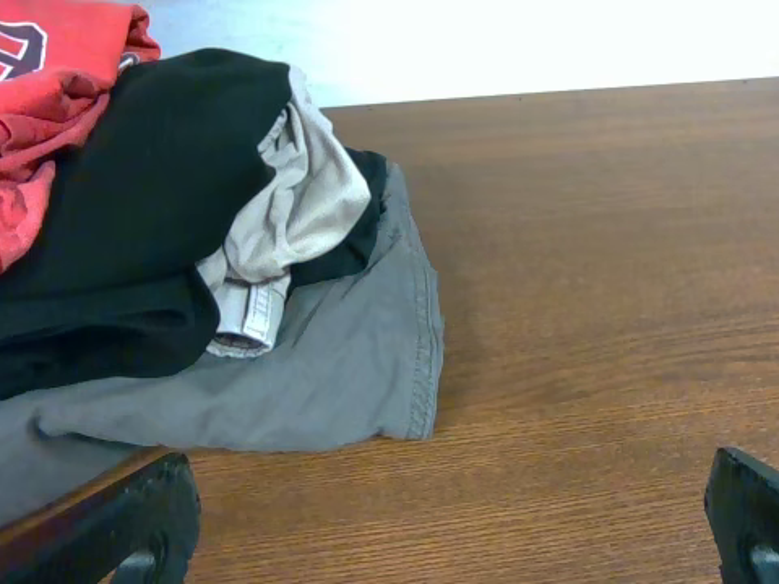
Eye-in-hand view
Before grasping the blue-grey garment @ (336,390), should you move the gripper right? No.
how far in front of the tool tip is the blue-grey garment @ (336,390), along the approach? 12.8 cm.
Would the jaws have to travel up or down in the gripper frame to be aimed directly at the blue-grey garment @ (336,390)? Down.
